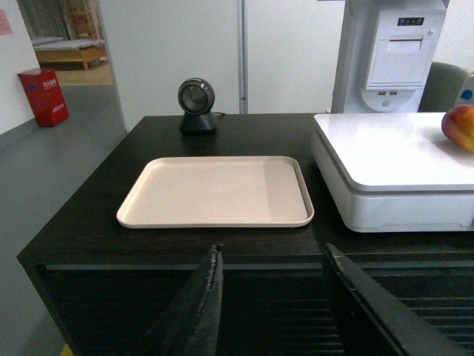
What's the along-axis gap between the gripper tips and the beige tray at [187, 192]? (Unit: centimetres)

36.8 centimetres or so.

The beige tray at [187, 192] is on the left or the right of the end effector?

It's left for the beige tray at [187, 192].

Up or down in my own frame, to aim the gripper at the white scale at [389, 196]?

Move the gripper down.

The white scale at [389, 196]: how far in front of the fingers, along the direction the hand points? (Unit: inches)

Close to 9.4 inches.

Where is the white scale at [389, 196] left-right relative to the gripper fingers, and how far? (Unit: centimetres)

My estimate is 17.6 centimetres right.

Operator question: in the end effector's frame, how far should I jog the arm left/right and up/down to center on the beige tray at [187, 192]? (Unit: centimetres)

You'd move 10.6 centimetres left and 20.8 centimetres down.

